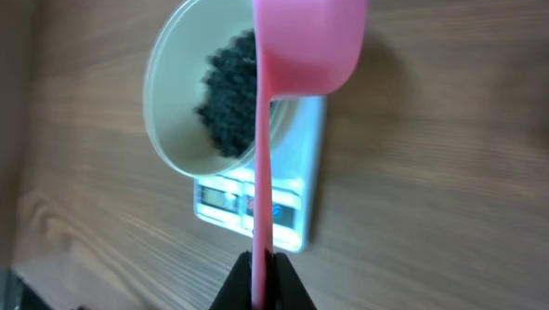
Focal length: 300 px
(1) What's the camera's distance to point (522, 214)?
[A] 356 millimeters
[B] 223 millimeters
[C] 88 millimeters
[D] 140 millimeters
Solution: B
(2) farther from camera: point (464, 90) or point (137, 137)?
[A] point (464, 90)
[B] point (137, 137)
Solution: B
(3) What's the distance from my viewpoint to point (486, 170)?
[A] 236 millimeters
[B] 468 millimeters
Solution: A
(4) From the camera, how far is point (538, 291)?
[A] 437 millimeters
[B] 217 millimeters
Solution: B
